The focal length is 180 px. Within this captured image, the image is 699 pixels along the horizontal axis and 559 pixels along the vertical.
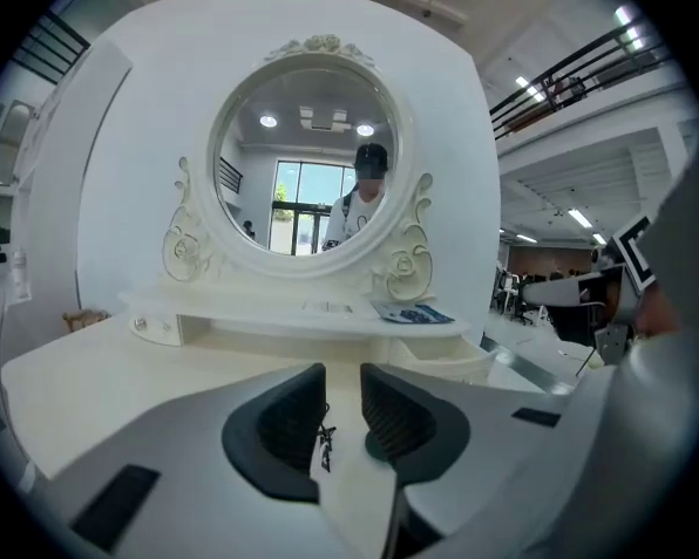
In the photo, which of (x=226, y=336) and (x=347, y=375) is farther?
(x=226, y=336)

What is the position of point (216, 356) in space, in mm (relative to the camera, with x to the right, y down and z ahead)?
(-239, 143, 260)

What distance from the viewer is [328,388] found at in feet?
0.804

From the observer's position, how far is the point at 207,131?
0.875 ft

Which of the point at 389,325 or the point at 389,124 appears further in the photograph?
the point at 389,124

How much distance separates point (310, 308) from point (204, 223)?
303 mm

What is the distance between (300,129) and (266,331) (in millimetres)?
514

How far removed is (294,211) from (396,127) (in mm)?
332

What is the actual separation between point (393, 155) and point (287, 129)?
0.931 feet

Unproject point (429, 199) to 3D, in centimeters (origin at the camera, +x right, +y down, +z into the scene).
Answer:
(18.5, -18.1, 36.5)

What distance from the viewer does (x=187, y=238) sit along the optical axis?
1.013 ft

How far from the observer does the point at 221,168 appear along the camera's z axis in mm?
333

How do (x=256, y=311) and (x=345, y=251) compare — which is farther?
(x=345, y=251)

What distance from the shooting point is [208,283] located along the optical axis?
1.122ft

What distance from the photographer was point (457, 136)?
0.418 m

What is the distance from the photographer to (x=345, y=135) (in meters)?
0.380

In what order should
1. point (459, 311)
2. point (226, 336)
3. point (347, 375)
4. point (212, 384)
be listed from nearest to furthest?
point (212, 384) < point (347, 375) < point (226, 336) < point (459, 311)

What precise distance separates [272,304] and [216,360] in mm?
148

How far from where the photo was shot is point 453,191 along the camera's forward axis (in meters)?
0.441

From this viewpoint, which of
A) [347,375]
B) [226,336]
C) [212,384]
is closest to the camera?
[212,384]

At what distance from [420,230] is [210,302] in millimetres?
468

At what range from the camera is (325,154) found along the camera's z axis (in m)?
0.390

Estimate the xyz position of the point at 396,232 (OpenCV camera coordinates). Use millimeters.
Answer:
(105, -103, 377)
